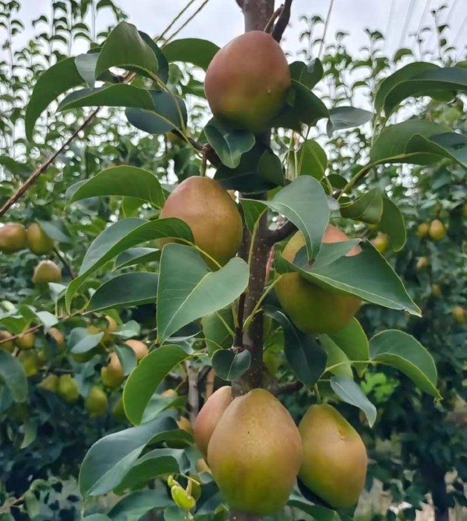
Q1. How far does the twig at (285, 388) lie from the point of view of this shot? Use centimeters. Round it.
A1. Roughly 79 cm

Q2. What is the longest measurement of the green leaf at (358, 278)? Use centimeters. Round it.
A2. Roughly 12 cm

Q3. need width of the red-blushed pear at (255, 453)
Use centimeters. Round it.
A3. Roughly 8 cm

